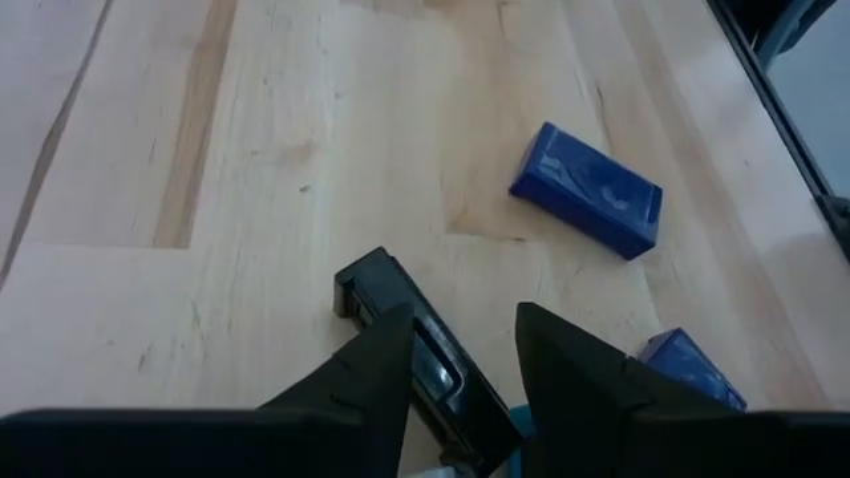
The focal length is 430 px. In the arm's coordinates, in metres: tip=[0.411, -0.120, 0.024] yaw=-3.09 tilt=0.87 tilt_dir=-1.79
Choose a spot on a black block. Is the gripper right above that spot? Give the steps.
Black block: pixel (424, 357)
Spot straight below the gripper: (453, 329)
Gap right in the picture ~ -0.008 m
Gap up in the picture ~ -0.008 m
Picture right, in the arm's axes = (cos(yaw), sin(yaw)) = (cos(-3.09), sin(-3.09)) = (-0.999, -0.052)
Picture up, in the arm's axes = (-sin(yaw), cos(yaw)) = (0.052, -0.999)
Move = gap right * picture right + gap up * picture up = -0.008 * (-0.999, -0.052) + (-0.008) * (0.052, -0.999) = (0.008, 0.008) m
New position = tip + move = (0.411, -0.120) + (0.008, 0.008) = (0.419, -0.112) m
Length of the move = sqrt(0.008**2 + 0.008**2) = 0.011 m
Lined up (within 0.02 m)? 0.011 < 0.02, so yes
